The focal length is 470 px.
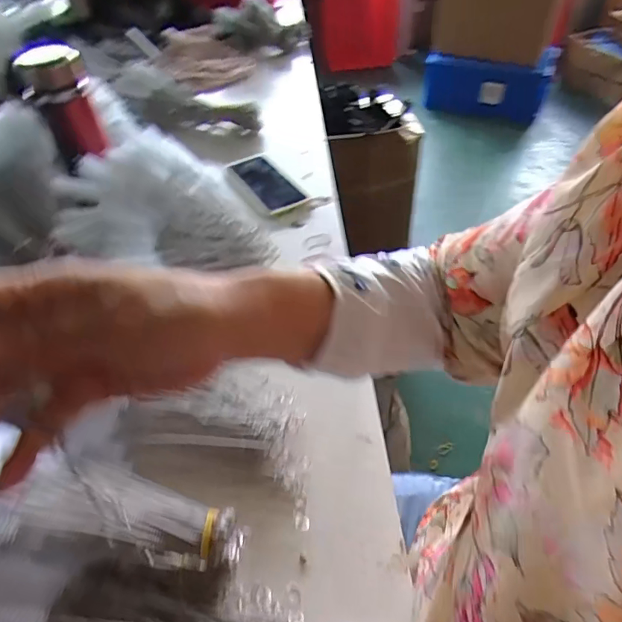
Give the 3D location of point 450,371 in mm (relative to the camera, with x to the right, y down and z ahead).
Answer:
(102, 45, 346)

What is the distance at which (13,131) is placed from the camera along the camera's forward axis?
0.567 metres

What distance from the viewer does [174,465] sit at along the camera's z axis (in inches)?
15.82

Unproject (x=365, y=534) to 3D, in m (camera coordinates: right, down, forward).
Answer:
(0.044, 0.180, 0.380)

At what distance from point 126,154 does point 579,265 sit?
1.686ft

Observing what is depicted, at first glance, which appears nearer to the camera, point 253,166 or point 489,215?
point 253,166

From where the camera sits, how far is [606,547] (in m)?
0.164

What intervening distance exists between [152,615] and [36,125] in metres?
0.565

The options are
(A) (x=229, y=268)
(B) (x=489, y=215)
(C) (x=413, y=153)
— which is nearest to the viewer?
(A) (x=229, y=268)

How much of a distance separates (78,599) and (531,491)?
0.279 metres

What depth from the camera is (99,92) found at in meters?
0.691

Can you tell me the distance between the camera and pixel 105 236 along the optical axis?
0.522m

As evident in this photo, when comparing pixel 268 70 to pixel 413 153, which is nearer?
pixel 268 70

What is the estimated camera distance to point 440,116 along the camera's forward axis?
2.369 m

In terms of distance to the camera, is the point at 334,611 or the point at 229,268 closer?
the point at 334,611

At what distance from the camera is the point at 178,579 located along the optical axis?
32.2cm

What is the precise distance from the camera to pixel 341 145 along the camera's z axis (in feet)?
4.361

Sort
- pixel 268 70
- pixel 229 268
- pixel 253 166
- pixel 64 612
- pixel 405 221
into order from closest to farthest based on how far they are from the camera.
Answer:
1. pixel 64 612
2. pixel 229 268
3. pixel 253 166
4. pixel 268 70
5. pixel 405 221

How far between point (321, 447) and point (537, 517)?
25.5 cm

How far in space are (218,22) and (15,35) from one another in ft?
1.416

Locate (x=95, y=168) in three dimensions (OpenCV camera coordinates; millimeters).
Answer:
(-250, -165, 546)

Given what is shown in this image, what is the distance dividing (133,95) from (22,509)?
769 millimetres

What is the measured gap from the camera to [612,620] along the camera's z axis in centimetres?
15.8
